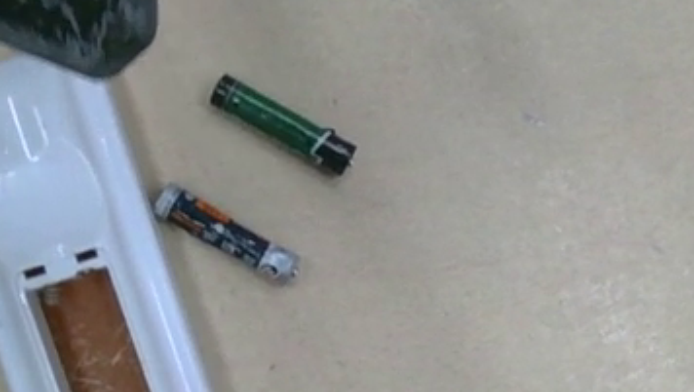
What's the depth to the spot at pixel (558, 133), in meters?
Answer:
0.259m.
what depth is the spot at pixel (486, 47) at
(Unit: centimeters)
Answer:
25.9cm.
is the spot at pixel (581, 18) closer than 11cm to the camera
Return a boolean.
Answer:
False
